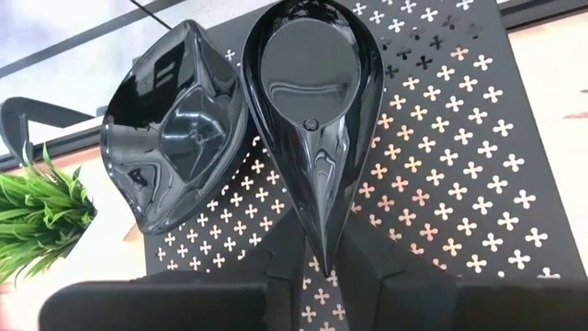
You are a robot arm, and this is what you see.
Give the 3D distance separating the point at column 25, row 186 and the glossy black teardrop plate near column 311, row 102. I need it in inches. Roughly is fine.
around 11 inches
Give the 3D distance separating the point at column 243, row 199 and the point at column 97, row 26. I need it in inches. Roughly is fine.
around 76 inches
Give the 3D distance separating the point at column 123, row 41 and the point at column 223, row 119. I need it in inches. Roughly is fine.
around 68 inches
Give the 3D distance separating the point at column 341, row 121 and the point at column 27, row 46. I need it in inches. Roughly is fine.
around 95 inches
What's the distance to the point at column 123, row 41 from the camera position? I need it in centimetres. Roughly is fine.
around 153 centimetres
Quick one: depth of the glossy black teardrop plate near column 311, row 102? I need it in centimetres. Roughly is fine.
around 10 centimetres
